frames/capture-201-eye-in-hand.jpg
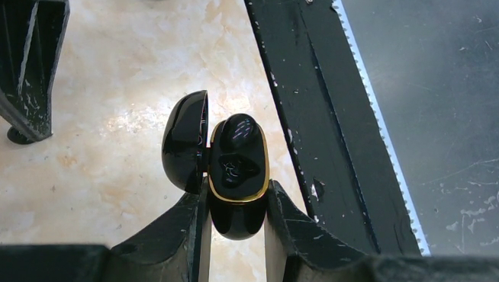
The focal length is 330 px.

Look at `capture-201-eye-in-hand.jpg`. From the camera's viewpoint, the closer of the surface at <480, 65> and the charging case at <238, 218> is the charging case at <238, 218>.
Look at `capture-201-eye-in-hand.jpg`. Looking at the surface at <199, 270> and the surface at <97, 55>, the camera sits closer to the surface at <199, 270>.
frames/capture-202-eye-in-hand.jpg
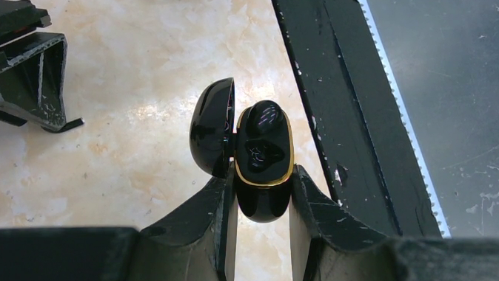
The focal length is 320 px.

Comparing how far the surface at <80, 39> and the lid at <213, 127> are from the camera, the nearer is the lid at <213, 127>.
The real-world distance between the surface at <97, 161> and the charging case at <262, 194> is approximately 0.22 metres.
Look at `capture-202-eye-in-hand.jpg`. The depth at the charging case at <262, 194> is 0.11 metres.
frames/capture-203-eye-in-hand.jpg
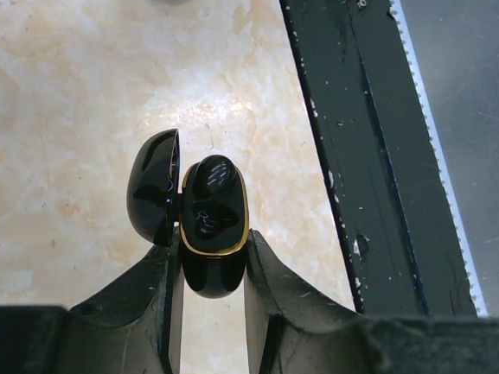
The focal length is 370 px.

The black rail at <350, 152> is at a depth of 0.34 metres.
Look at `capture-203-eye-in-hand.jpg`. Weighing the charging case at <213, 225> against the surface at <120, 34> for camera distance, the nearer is the charging case at <213, 225>.
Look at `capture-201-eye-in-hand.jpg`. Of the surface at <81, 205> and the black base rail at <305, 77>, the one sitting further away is the black base rail at <305, 77>.
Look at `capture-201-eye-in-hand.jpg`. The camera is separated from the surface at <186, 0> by 0.35 metres.
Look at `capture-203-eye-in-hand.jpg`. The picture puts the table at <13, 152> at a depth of 0.24 metres.
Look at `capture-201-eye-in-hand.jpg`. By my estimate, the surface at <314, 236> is 0.08 metres from the camera.
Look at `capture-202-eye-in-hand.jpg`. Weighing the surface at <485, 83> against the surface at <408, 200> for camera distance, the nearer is the surface at <408, 200>.
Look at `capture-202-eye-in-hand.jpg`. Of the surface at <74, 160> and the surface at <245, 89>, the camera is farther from the surface at <245, 89>.
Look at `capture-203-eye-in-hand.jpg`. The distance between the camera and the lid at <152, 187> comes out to 0.12 metres.
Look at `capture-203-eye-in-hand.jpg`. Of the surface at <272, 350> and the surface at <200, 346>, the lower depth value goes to the surface at <272, 350>.
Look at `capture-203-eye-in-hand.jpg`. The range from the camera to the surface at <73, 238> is 0.25 metres.
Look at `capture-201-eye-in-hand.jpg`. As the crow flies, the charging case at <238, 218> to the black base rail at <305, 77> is 0.29 metres.
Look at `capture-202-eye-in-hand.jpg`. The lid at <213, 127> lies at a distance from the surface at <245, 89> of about 0.22 metres.
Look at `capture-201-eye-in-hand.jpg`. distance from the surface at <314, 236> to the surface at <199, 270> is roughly 0.04 metres
